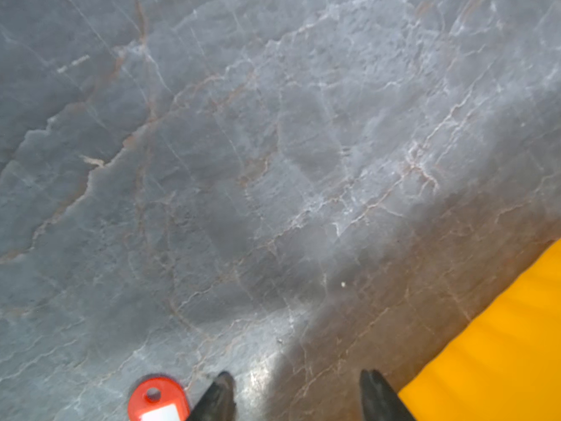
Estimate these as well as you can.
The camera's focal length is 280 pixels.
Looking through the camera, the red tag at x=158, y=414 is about 4.6 in away.
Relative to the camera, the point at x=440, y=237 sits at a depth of 5.0 in.
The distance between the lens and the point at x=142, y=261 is 4.4 in.
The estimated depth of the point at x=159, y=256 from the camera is 4.4 in.
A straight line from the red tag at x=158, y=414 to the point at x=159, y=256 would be 2.4 in long.
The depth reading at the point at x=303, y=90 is 4.4 in.
